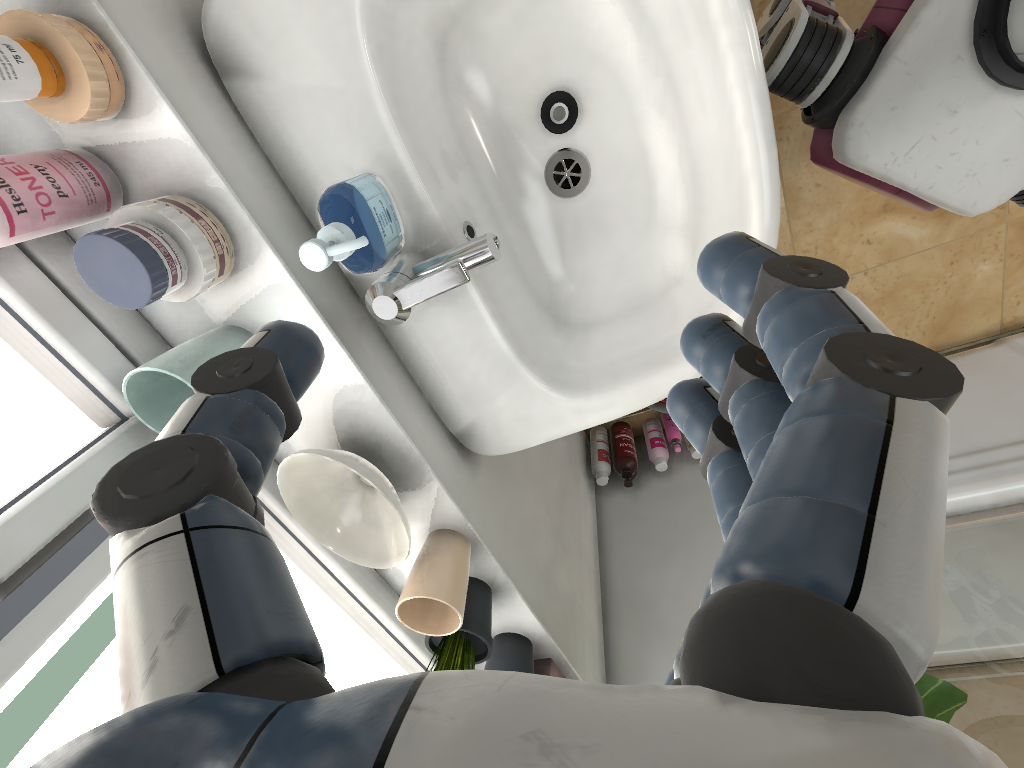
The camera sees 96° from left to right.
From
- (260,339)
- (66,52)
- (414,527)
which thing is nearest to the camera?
(260,339)

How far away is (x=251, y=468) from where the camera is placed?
96 mm

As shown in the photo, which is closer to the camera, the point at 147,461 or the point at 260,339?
the point at 147,461

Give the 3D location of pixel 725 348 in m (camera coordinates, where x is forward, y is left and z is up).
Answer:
(0.118, -0.054, 0.009)

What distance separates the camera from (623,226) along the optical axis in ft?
1.884

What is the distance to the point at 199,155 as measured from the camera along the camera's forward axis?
0.379 m

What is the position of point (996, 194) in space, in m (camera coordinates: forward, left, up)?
(0.624, -0.653, 0.255)

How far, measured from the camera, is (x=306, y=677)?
0.200 ft

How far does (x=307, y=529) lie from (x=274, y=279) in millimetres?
275

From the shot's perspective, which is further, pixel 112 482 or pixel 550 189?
pixel 550 189

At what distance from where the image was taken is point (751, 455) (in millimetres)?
96

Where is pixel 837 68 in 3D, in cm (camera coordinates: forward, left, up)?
(60.7, -42.7, 41.4)

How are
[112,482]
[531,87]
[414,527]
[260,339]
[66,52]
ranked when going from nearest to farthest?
[112,482] → [260,339] → [66,52] → [531,87] → [414,527]

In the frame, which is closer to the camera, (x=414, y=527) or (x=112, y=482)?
(x=112, y=482)

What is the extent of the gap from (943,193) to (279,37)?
2.691 feet

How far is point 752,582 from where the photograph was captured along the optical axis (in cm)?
4.6

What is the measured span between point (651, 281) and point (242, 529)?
1.910 ft

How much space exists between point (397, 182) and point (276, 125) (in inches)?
4.78

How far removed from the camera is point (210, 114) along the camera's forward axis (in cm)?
40.5

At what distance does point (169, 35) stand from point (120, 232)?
18.9cm

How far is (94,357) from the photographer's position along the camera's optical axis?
0.420 meters

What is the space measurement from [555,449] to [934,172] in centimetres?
77.7

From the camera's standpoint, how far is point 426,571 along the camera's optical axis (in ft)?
1.749
